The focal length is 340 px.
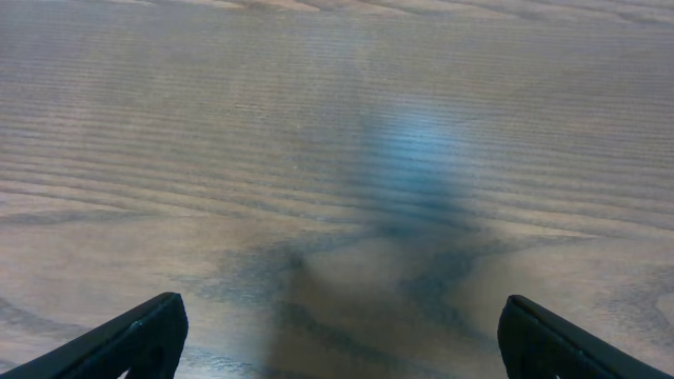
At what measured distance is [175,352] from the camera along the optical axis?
9.1 centimetres

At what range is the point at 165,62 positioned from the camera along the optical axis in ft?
0.820

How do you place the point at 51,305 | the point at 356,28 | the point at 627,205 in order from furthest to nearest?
1. the point at 356,28
2. the point at 627,205
3. the point at 51,305

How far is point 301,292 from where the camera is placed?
17.9cm

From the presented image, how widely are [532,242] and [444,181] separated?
2.30 inches

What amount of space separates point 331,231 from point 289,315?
50mm

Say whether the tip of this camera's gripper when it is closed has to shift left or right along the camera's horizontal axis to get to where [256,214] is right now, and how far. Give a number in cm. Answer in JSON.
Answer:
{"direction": "left", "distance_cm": 4.7}

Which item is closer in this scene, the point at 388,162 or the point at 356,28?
the point at 388,162

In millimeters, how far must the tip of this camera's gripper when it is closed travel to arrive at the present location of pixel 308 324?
86

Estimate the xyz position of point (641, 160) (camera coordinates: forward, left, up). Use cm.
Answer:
(21.2, -19.0, 1.9)

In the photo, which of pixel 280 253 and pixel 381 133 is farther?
pixel 381 133

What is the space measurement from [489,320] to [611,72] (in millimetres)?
206

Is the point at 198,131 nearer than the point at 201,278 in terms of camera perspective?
No

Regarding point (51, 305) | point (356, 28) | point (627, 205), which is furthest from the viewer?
point (356, 28)

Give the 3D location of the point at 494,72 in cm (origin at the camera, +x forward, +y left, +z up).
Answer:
(24.4, -11.1, 8.5)

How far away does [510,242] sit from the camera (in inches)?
7.47

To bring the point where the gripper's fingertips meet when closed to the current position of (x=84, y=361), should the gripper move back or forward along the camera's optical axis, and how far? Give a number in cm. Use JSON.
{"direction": "back", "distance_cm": 3.6}

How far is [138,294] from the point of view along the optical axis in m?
0.179

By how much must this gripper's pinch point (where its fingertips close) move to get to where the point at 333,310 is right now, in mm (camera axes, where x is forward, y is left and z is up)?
(80, 2, -28)

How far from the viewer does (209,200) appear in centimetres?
20.2

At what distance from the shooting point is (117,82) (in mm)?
242

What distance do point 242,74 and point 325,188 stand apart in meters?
0.110

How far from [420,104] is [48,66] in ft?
0.890

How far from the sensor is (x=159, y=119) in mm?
228

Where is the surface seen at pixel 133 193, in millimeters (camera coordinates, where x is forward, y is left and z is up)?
(204, 124, -2)

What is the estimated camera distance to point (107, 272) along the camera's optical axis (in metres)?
0.184

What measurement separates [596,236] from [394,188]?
116 millimetres
